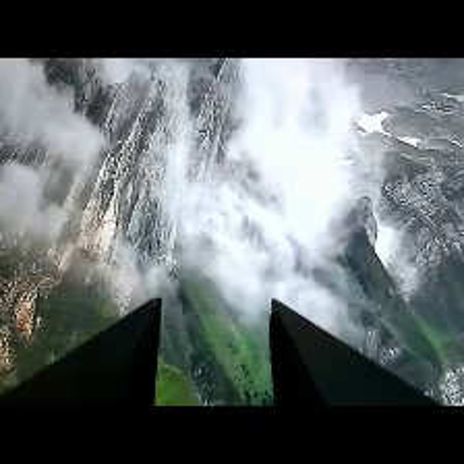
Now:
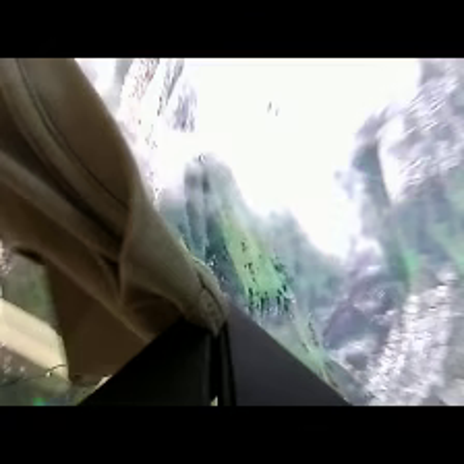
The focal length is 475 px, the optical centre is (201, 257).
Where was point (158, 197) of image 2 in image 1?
[122, 288]
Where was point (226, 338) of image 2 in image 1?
on the gripper
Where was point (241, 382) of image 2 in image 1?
on the gripper
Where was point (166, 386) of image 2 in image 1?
on the gripper
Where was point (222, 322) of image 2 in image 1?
on the gripper
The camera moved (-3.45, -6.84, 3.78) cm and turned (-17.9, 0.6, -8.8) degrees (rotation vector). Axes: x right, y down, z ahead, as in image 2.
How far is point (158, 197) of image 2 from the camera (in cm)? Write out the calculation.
In image 1: (122, 288)
Lens distortion: small
With the camera's turn undone = (122, 288) rotated by (17.9, -0.6, 8.8) degrees = (122, 124)
Shift in y = 124 - 197 = -73 px
Pixels from centre = 124 - 257 = -133 px
Depth = (focal length · move down - pixels from centre · move ahead) / shift = (475 · (-6.84) - (-133) · 3.78) / (-73) = (-3249 - (-502.74)) / (-73) = -2746.26 / (-73) = 37.6 cm
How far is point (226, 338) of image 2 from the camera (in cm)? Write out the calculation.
In image 1: it moves with the camera, so can't triangulate
Depth ≈ 12.9 cm
